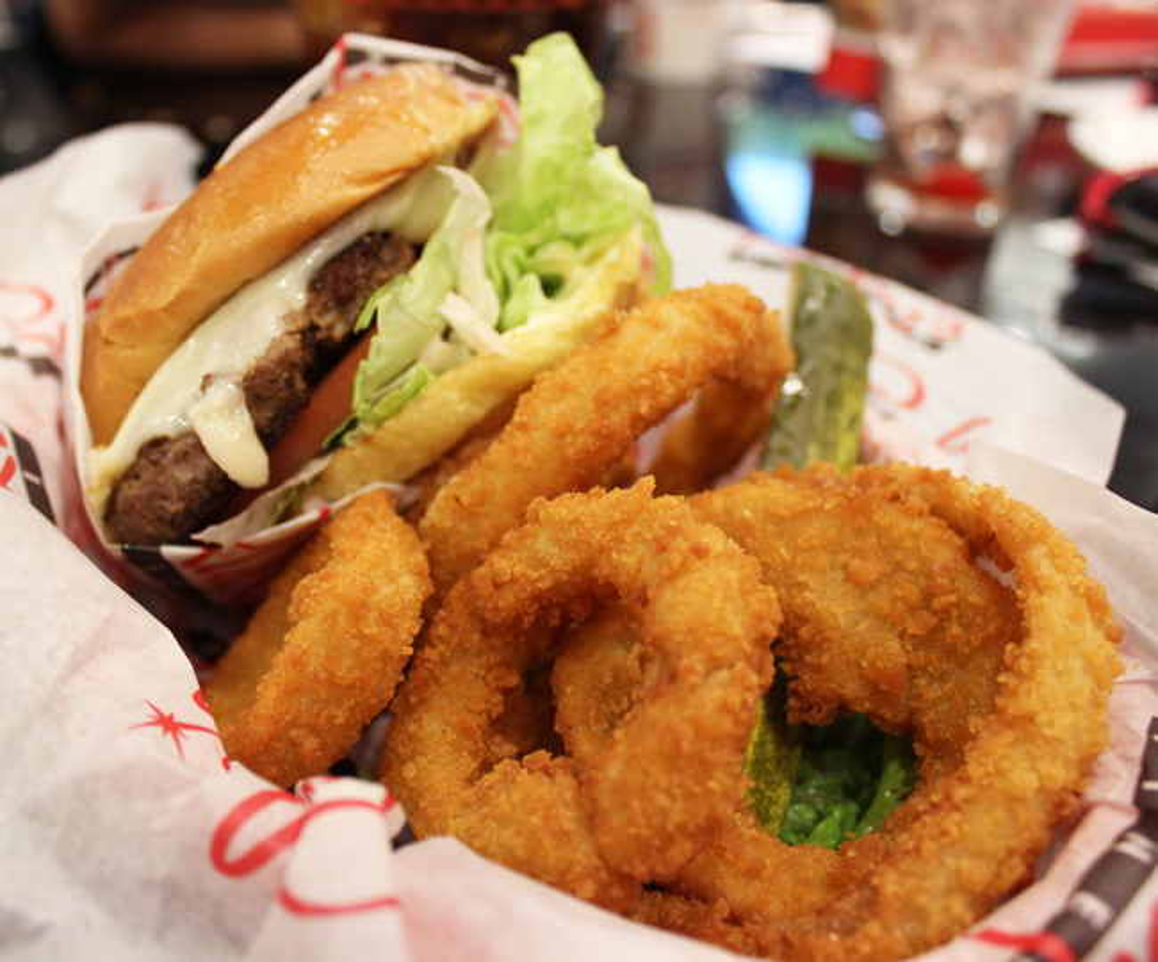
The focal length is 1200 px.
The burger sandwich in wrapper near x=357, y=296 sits 22 cm from the camera.
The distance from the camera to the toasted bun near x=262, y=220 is 21 cm.
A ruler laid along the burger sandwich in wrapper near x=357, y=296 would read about 12 cm.
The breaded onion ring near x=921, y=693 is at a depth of 20 cm.
